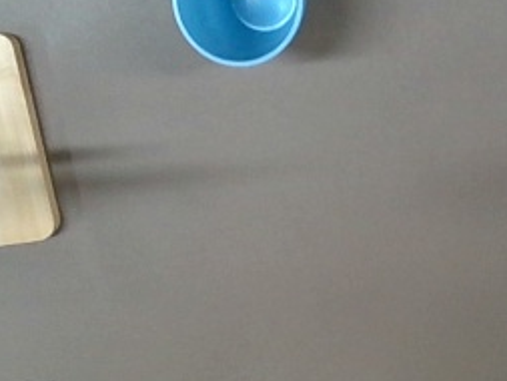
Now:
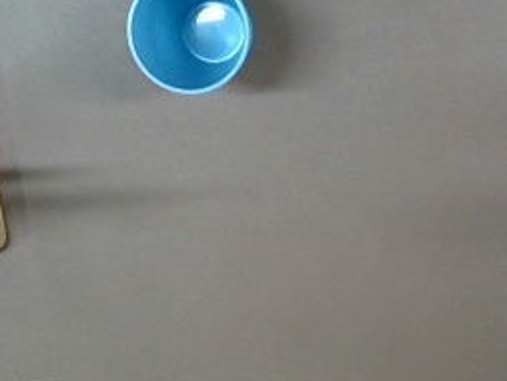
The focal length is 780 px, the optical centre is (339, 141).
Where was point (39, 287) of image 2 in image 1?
[95, 270]
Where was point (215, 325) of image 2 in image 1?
[277, 305]
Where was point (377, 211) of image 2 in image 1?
[444, 182]
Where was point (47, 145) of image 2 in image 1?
[96, 124]
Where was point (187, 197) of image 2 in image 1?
[243, 173]
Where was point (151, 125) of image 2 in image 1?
[202, 99]
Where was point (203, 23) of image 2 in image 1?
out of view
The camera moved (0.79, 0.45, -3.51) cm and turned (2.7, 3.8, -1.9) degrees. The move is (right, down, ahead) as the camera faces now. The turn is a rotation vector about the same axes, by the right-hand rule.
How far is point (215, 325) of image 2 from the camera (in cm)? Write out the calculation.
Match in image 1: (277, 305)
Lens distortion: small
Without the rotation = (277, 305) rotated by (-2.7, -3.8, 1.9) degrees = (217, 342)
Parallax in y = 342 - 325 = 17 px
Pixels from centre = 342 - 141 = 201 px
Depth = (focal length * move down - pixels from centre * move ahead) / parallax = (780 * 0.45 - 201 * (-3.51)) / 17 = (351 - (-705.51)) / 17 = 1056.51 / 17 = 62.1 cm
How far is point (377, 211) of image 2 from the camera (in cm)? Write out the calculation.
Match in image 1: (444, 182)
Lens distortion: small
Without the rotation = (444, 182) rotated by (-2.7, -3.8, 1.9) degrees = (390, 221)
Parallax in x = 390 - 377 = 13 px
Pixels from centre = 390 - 339 = 51 px
Depth = (focal length * move right - pixels from centre * move ahead) / parallax = (780 * 0.79 - 51 * (-3.51)) / 13 = (616.2 - (-179.01)) / 13 = 795.21 / 13 = 61.2 cm
